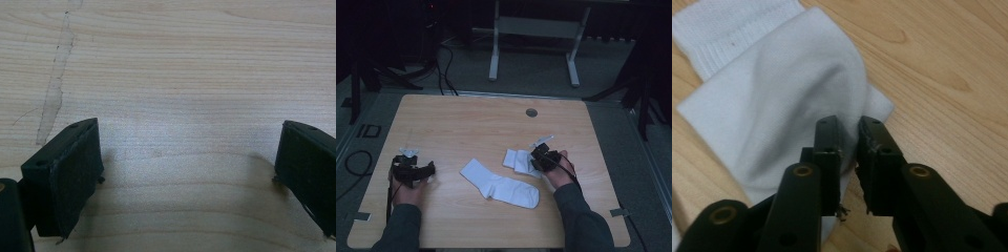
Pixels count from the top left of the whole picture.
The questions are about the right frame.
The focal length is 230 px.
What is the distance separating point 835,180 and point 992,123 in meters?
0.123

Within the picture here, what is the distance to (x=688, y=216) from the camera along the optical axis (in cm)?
10.3

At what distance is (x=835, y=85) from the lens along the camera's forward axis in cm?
10.7

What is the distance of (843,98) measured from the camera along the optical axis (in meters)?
0.108

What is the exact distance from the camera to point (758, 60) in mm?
104

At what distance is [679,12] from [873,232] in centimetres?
16.1

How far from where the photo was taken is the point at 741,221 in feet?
0.177

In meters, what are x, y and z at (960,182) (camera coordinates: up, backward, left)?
(-0.033, -0.136, -0.069)

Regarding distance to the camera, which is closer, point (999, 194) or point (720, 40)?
point (720, 40)

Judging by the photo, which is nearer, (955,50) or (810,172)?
(810,172)

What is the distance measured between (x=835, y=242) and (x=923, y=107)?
0.301 feet

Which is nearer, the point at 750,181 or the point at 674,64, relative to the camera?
the point at 750,181

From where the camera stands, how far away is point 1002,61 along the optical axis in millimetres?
162

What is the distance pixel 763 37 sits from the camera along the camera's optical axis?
110 millimetres

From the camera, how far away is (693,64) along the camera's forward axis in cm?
11.7

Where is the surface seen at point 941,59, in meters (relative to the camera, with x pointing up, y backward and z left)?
(0.043, -0.152, -0.065)

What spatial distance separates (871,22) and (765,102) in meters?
0.092
